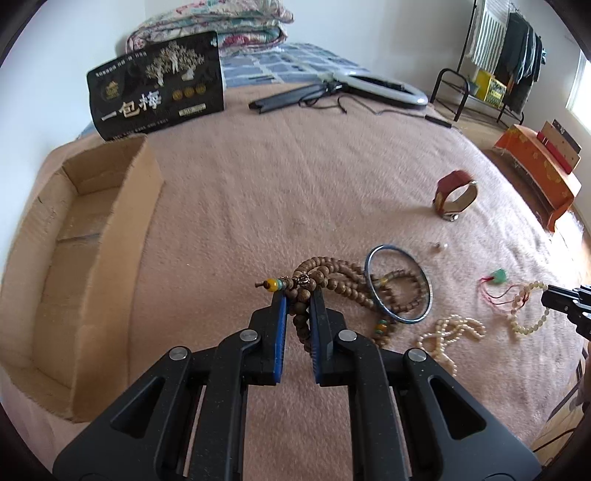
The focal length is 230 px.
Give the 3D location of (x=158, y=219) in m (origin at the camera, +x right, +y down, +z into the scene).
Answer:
(-0.136, -0.014, 0.194)

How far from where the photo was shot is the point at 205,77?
0.919 ft

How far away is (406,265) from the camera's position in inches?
7.10

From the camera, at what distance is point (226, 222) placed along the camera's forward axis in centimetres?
19.6

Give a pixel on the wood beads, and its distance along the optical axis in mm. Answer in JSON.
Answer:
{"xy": [332, 281], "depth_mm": 153}

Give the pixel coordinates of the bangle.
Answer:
(399, 285)

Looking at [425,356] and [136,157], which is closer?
[425,356]

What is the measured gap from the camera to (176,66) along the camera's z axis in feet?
0.812

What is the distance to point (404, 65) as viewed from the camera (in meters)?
1.330

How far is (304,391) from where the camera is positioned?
121mm

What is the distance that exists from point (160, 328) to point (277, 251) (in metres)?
0.113

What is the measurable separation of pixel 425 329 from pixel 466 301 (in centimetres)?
5.8

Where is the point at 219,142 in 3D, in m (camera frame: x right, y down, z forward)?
(-0.102, -0.121, 0.275)

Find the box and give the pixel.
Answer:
(74, 259)

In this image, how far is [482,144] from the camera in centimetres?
112.2

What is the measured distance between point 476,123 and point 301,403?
233.1 cm

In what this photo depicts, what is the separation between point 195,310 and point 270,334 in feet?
0.315

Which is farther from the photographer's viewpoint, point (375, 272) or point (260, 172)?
point (260, 172)

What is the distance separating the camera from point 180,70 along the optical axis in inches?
10.08

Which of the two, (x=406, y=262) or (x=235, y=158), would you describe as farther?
(x=235, y=158)
